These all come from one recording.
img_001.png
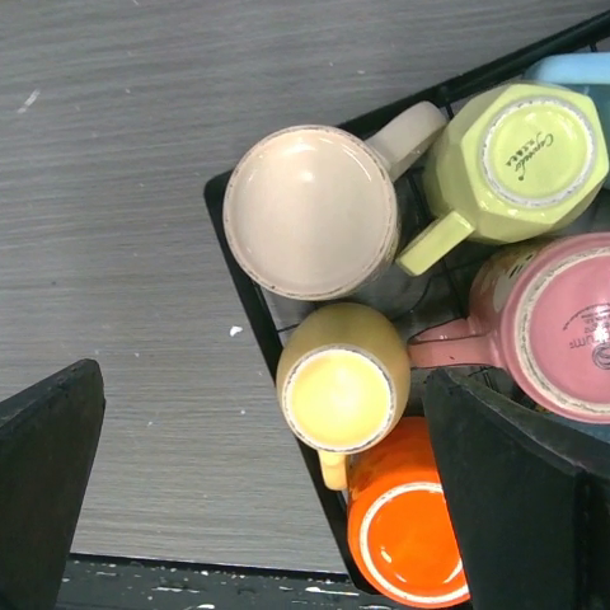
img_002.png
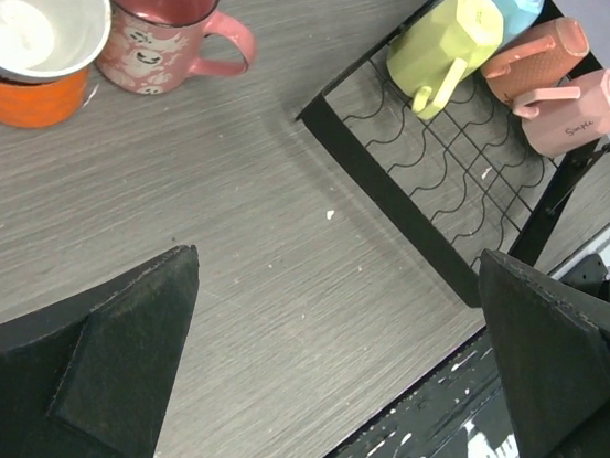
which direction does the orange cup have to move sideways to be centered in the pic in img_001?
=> Left.
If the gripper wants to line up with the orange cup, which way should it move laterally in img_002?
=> Left.
